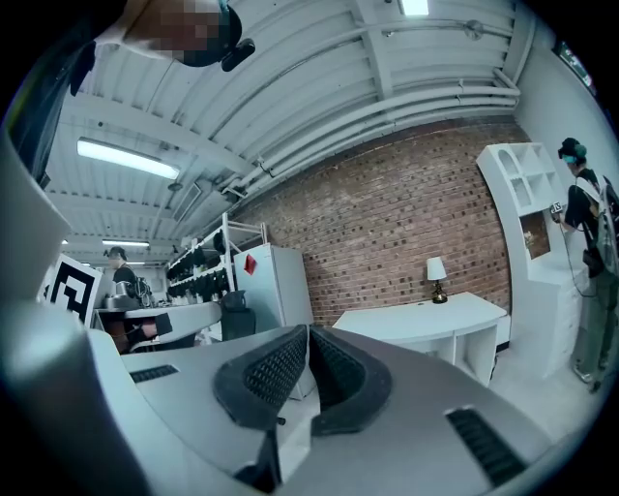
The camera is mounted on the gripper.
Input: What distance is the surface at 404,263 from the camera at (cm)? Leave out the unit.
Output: 122
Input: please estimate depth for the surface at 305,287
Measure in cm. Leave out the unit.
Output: 153
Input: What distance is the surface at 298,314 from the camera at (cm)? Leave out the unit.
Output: 131
